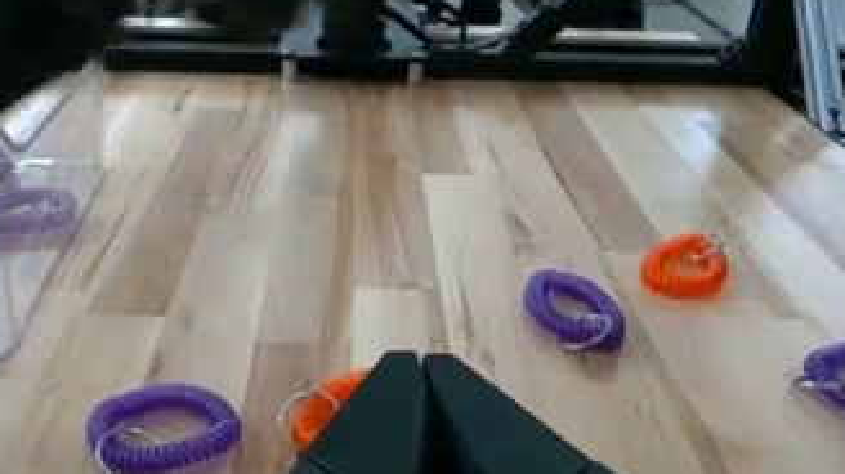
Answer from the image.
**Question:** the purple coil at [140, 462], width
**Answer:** 53 mm

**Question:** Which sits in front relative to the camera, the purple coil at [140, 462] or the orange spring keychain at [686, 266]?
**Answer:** the purple coil

